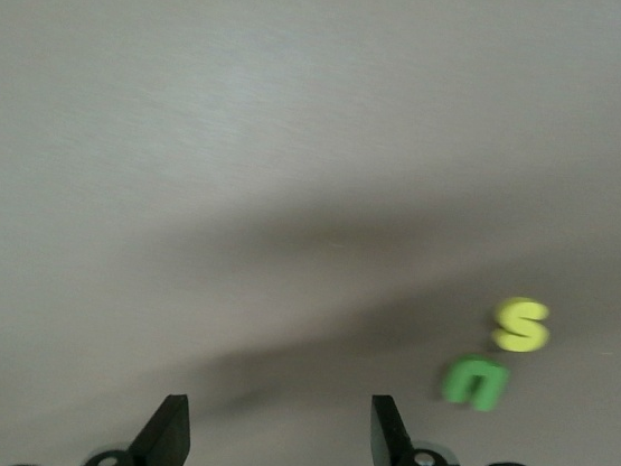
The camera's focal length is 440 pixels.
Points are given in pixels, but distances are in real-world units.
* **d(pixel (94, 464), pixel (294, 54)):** 16.3 cm.
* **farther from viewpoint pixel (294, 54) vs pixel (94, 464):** Pixel (294, 54).
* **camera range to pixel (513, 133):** 19.4 cm.
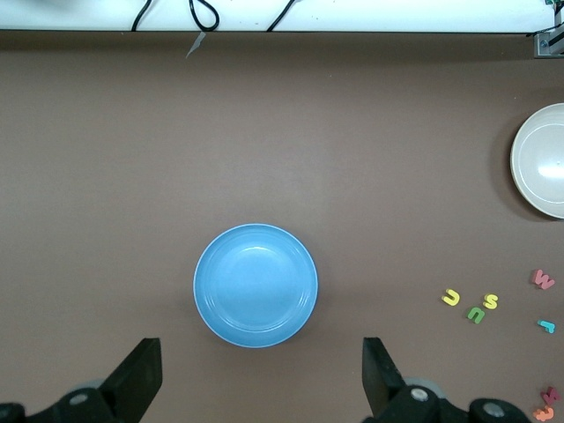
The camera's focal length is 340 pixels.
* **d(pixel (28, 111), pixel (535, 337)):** 93.9 cm.
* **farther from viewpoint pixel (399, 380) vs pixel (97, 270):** Pixel (97, 270).
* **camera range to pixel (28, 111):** 56.1 cm.
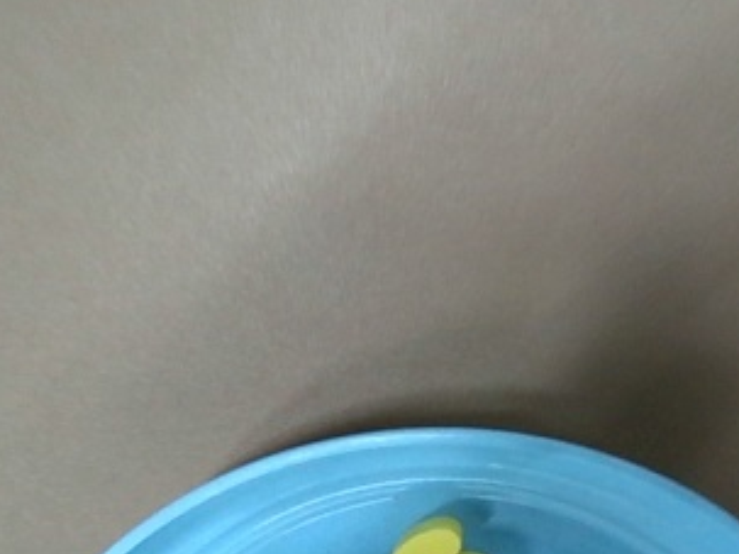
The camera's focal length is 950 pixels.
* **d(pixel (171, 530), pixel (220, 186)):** 7.0 cm.
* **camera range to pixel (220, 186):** 20.4 cm.
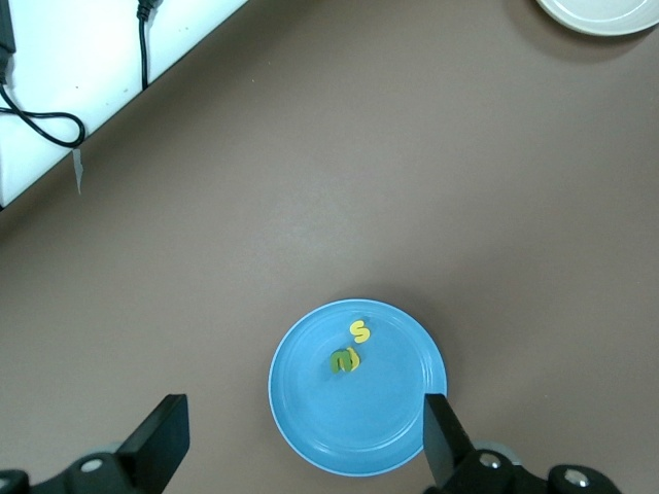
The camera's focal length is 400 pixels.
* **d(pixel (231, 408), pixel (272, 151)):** 30.4 cm.
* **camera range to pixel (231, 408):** 46.6 cm.
